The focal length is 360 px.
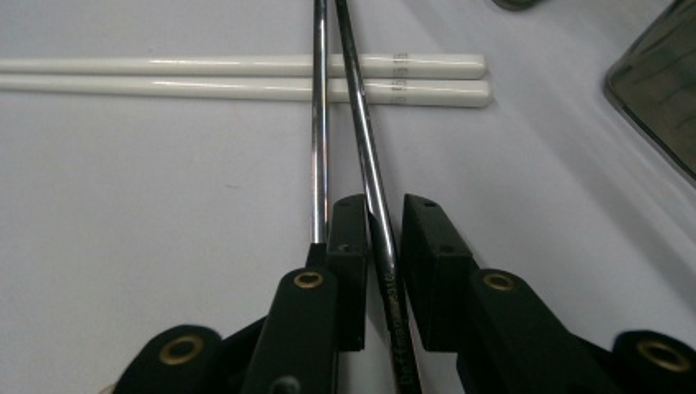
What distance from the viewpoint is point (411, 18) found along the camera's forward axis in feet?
0.469

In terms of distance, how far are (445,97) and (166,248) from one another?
0.108m

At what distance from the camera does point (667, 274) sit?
0.346 ft

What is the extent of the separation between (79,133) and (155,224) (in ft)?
0.167

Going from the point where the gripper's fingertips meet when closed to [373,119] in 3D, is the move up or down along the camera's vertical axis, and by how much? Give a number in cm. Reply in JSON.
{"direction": "up", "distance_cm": 3.5}

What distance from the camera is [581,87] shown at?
12.8 centimetres

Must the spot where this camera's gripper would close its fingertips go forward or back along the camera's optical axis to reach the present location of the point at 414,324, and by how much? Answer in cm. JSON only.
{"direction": "back", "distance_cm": 2.7}

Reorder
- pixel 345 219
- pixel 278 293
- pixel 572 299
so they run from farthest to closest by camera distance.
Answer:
pixel 572 299 → pixel 345 219 → pixel 278 293

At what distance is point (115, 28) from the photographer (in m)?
0.150

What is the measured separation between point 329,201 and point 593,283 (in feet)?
0.271

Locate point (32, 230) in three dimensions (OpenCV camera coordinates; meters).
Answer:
(-0.108, 0.011, 0.121)

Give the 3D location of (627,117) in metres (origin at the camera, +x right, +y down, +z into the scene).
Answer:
(0.096, -0.027, 0.122)

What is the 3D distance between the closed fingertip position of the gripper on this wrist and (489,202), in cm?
3.8

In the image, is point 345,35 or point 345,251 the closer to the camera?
point 345,251

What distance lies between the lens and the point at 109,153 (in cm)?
13.0

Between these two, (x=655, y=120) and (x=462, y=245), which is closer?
(x=462, y=245)

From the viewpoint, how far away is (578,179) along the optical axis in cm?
11.7

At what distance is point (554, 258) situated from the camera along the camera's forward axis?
0.357 ft

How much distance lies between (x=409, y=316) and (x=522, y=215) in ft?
0.179

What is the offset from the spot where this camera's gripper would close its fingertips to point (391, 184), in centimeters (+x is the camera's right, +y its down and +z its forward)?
(0.5, -1.0, 0.1)

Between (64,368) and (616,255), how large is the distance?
169 mm

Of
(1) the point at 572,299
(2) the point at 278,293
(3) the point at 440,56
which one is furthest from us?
(3) the point at 440,56

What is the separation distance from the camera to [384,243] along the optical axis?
8.9 cm

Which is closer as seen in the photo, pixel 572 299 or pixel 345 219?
pixel 345 219

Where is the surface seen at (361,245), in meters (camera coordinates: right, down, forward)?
(0.003, 0.010, 0.073)

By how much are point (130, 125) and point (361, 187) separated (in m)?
0.095

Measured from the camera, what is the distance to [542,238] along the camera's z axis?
0.364ft
